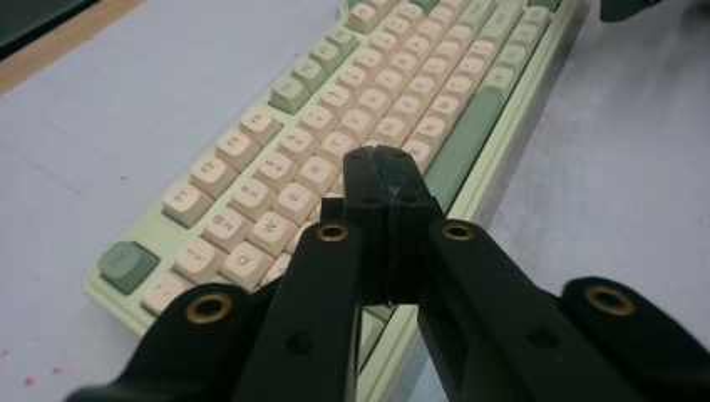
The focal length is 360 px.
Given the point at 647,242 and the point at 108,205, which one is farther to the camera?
the point at 108,205

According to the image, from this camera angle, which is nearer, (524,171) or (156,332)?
(156,332)

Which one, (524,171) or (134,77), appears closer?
(524,171)

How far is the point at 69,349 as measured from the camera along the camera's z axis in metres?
0.176

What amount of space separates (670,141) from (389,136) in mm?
166

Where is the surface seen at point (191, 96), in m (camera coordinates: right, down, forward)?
(-0.125, -0.080, 0.276)

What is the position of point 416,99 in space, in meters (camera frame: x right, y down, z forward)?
(0.034, -0.058, 0.205)

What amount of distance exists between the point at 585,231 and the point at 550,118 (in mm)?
81

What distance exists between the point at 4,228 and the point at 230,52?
0.644 feet

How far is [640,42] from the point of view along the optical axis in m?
0.259

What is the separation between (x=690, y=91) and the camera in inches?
9.03

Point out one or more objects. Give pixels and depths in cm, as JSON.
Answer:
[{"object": "spacebar", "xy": [468, 139], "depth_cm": 18.8}]

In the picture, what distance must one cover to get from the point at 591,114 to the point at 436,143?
0.376 feet

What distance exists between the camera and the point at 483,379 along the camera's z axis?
0.057 metres

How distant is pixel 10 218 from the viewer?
0.225 metres

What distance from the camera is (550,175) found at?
0.204m

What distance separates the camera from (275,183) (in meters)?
0.179

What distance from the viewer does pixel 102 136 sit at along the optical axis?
0.852 feet
